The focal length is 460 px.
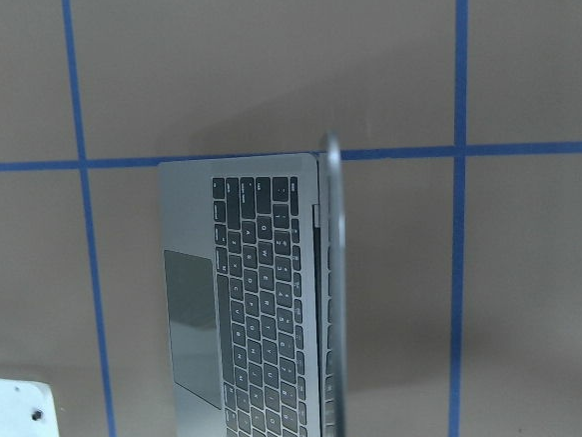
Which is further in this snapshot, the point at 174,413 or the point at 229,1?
the point at 174,413

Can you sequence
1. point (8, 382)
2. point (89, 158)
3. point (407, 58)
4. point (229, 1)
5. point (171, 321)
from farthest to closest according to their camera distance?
point (8, 382)
point (89, 158)
point (171, 321)
point (229, 1)
point (407, 58)

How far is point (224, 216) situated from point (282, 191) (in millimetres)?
78

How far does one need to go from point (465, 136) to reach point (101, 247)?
405 millimetres

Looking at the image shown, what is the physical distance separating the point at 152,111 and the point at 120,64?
6.0cm

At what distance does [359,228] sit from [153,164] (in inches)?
9.06

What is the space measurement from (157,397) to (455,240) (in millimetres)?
379

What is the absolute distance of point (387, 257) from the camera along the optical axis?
17.36 inches

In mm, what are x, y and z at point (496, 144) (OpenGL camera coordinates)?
(181, 65, -404)

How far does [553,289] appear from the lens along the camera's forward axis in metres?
0.406

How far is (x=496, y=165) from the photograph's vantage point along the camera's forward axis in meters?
0.406

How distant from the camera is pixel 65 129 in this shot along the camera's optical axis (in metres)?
0.521

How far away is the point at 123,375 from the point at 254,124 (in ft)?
1.095

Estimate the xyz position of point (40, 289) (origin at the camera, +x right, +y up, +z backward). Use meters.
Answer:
(-0.302, -0.085, -0.563)

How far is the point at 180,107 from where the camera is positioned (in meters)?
0.481

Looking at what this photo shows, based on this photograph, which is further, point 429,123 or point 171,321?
point 171,321

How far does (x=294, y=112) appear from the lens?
1.471ft

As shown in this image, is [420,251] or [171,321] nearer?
[420,251]

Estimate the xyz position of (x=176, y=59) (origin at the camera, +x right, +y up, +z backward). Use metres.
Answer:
(-0.116, 0.161, -0.474)

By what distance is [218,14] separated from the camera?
456mm

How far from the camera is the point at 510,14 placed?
0.387m

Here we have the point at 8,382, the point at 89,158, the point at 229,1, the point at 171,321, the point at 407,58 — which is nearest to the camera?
the point at 407,58

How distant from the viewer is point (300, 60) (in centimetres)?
44.0
